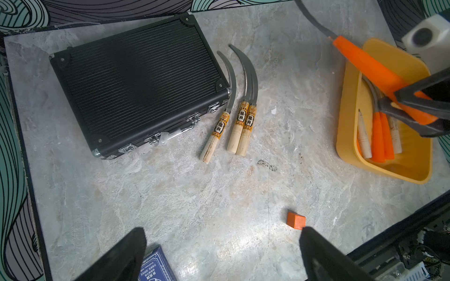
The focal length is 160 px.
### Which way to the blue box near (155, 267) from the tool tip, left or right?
left

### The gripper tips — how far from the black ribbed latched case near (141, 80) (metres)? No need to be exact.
approx. 0.32 metres

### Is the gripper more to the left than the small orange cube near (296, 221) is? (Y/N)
Y

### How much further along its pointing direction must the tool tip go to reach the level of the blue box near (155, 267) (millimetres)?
approx. 112 millimetres

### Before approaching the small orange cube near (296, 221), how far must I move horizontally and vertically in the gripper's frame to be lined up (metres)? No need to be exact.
right: 0.18 metres, then down: 0.24 metres

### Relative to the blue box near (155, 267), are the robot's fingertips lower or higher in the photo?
higher

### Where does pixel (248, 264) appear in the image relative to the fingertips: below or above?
below

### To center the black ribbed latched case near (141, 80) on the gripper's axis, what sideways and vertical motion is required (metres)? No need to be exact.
left: 0.16 metres, then up: 0.05 metres

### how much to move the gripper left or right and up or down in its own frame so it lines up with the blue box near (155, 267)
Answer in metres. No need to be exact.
left: 0.13 metres, then down: 0.26 metres

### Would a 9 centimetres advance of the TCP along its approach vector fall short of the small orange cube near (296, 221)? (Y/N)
Y

